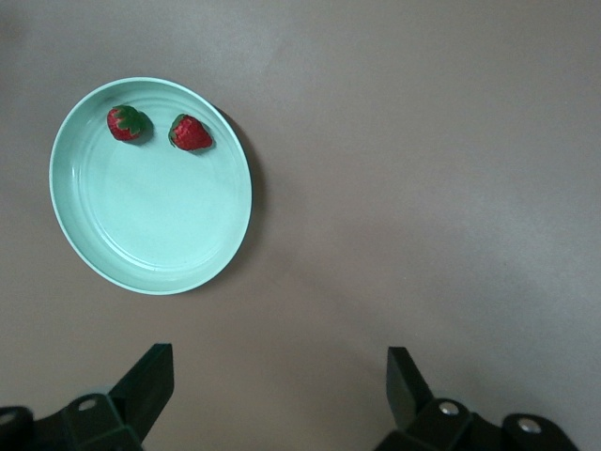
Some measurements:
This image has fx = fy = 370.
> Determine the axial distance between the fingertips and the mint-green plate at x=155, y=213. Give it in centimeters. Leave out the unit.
19.9
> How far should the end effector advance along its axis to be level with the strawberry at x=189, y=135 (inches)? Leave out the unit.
6.4
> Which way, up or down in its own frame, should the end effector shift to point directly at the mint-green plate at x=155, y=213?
up
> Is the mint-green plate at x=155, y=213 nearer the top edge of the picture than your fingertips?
yes
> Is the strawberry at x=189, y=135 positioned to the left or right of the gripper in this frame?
left
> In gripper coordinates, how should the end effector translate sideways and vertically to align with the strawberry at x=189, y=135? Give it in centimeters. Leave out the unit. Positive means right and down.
-8.9, -13.0
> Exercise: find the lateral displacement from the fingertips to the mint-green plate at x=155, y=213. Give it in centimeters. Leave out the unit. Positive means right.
-13.6
